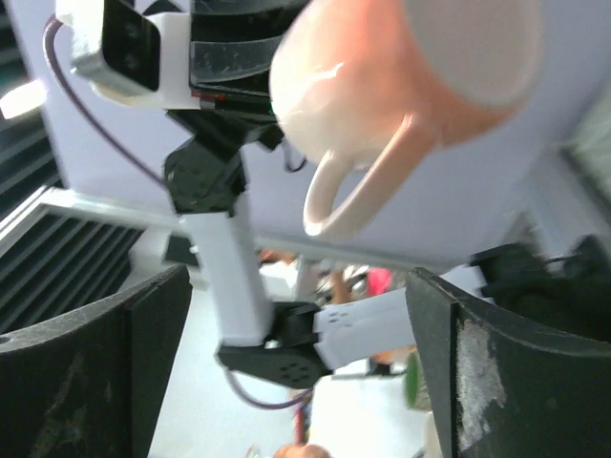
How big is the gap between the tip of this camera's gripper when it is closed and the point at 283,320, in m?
0.301

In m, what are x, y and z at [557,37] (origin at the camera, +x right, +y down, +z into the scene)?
(0.322, -0.248, 0.488)

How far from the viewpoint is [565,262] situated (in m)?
0.484

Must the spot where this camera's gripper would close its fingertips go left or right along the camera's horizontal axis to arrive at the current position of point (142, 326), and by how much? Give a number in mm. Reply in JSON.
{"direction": "left", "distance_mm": 43}

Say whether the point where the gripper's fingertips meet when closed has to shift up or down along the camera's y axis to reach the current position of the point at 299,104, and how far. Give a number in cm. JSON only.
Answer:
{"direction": "up", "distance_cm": 7.0}

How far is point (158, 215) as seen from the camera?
0.776 metres

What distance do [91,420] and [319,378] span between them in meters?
0.347

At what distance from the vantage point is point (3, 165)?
2.248 m

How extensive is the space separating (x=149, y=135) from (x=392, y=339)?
1.823ft

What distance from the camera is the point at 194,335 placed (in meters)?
3.798

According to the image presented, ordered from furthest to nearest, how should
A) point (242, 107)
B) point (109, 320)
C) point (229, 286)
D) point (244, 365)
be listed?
point (244, 365) > point (229, 286) > point (242, 107) > point (109, 320)

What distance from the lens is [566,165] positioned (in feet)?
1.747

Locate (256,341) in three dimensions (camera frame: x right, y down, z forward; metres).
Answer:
(-0.063, 0.129, 0.421)

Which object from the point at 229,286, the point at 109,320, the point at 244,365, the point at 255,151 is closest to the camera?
the point at 109,320

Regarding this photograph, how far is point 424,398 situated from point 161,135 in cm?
65.9

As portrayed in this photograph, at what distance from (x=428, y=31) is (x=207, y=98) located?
0.152 meters

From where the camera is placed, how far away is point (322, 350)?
1.283 ft

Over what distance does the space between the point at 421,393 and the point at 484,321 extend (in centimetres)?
64.0

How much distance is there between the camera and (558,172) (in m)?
0.539

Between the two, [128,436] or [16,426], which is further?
[128,436]

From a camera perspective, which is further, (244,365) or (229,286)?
(244,365)

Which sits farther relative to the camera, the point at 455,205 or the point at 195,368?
the point at 195,368

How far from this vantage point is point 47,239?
3007 mm

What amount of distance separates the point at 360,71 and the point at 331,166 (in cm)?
4.8

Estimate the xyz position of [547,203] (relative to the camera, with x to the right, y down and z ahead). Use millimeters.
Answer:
(349, -34, 553)

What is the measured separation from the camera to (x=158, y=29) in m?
0.229

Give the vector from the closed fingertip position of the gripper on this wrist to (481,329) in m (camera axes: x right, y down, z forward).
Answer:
(0.044, 0.008, -0.060)
